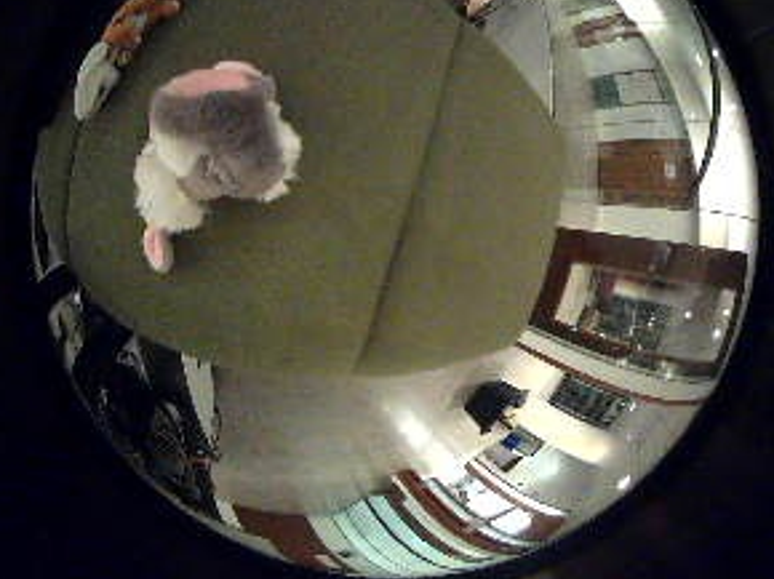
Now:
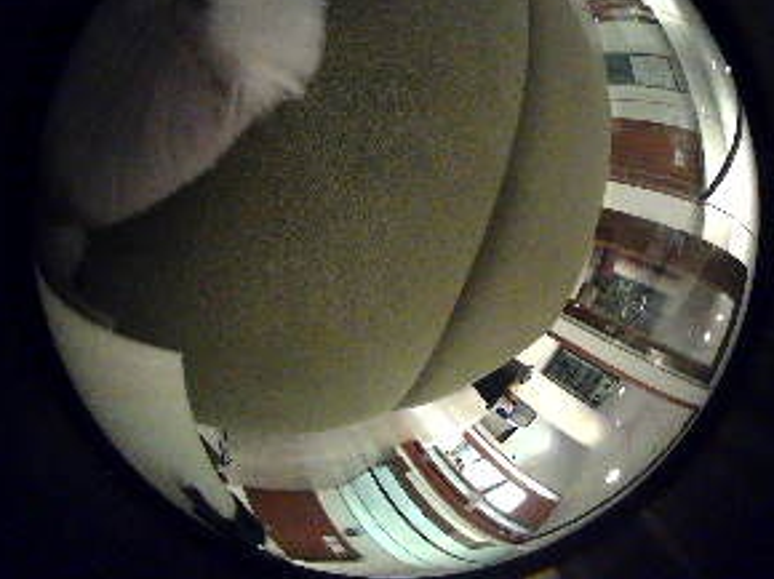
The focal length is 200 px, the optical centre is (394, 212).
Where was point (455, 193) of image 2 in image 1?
[368, 216]
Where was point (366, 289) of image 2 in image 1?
[325, 258]
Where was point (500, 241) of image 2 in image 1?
[407, 245]
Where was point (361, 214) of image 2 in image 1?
[322, 224]
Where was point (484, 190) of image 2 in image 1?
[388, 215]
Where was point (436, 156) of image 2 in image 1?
[356, 200]
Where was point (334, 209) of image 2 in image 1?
[312, 221]
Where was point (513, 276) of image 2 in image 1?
[429, 271]
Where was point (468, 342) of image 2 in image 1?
[400, 317]
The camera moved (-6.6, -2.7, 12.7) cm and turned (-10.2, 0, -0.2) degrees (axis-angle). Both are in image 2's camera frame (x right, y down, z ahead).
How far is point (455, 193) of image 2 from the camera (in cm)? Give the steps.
Same point in image 1: (368, 216)
Lens distortion: small
Without the rotation = (368, 216) rotated by (10.2, 0, 0.2) degrees = (368, 180)
Disparity in x = 368 − 455 = -87 px
Pixels from centre = 368 − 394 = -26 px
Depth = (focal length × move right − pixels from centre × move ahead) ÷ disparity = (200 × (-6.6) − (-26) × 12.7) ÷ (-87) = (-1320 − (-330.2)) ÷ (-87) = -989.8 ÷ (-87) = 11.4 cm
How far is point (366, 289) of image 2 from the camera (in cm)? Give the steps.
Same point in image 1: (325, 258)
Lens distortion: small
Without the rotation = (325, 258) rotated by (10.2, 0, 0.2) degrees = (327, 221)
Disparity in y = 221 − 289 = -68 px
Pixels from centre = 221 − 212 = 9 px
Depth = (focal length × move down − pixels from centre × move ahead) ÷ disparity = (200 × (-2.7) − 9 × 12.7) ÷ (-68) = (-540 − 114.3) ÷ (-68) = -654.3 ÷ (-68) = 9.6 cm
